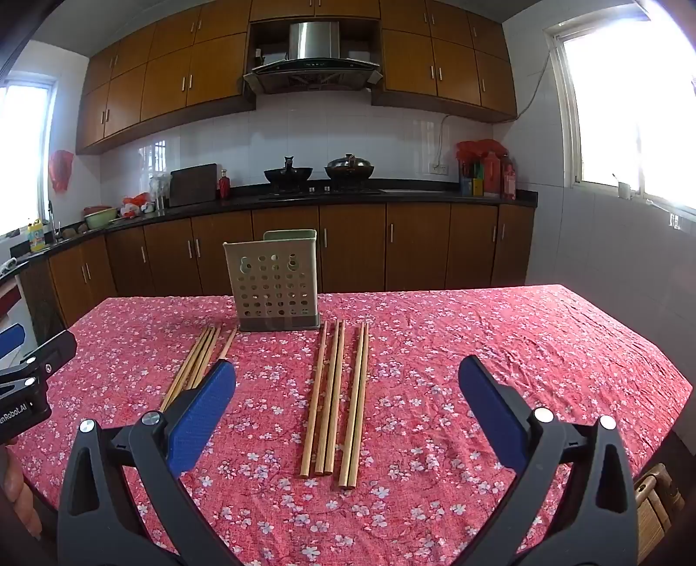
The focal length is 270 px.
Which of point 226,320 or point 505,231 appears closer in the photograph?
point 226,320

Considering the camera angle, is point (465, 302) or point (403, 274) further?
point (403, 274)

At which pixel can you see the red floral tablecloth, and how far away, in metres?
[499,348], 0.346 metres

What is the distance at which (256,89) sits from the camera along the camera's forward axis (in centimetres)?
149.6

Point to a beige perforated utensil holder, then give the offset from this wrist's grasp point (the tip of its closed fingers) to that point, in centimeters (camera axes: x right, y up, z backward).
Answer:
(275, 282), offset (-10.6, 3.8, -25.2)

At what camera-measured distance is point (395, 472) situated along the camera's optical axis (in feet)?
0.610

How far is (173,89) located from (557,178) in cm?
272.3

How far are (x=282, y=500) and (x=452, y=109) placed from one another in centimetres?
235.6

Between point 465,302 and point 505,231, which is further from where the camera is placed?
point 505,231

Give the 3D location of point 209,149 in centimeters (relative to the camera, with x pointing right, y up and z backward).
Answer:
(-108.6, 104.8, -173.0)

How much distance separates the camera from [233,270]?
36.6 cm

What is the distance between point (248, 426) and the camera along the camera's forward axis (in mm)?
232

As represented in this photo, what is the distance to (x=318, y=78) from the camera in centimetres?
143.1

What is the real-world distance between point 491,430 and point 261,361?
31.5 cm

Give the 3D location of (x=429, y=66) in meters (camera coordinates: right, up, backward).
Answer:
(0.573, 1.518, -1.369)

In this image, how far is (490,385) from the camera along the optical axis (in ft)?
0.264

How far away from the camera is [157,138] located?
160.6cm

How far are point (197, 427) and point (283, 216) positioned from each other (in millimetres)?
1468

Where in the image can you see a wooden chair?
[652, 505]

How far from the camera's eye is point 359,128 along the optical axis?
1830mm
